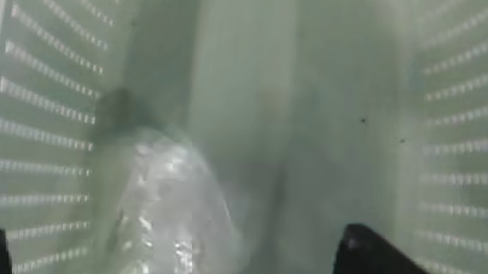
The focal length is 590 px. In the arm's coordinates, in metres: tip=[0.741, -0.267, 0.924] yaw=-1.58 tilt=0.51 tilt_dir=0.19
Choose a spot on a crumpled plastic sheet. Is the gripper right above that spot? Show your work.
Crumpled plastic sheet: pixel (163, 235)
Where the gripper would land: (195, 203)
Gap right in the image ≈ -0.013 m
Gap up in the image ≈ -0.013 m
Image right, in the arm's axes = (cos(yaw), sin(yaw)) = (cos(-1.58), sin(-1.58)) = (-0.009, -1.000)
Image up, in the arm's axes = (-sin(yaw), cos(yaw)) = (1.000, -0.009)
Move = gap right · image right + gap up · image up = -0.013 · (-0.009, -1.000) + (-0.013) · (1.000, -0.009) = (-0.013, 0.013) m
Target = tip + move = (0.741, -0.267) + (-0.013, 0.013) = (0.728, -0.254) m
Length of the move = √((-0.013)² + 0.013²) = 0.018 m
Lined up (within 0.02 m)? 0.018 < 0.02, so yes
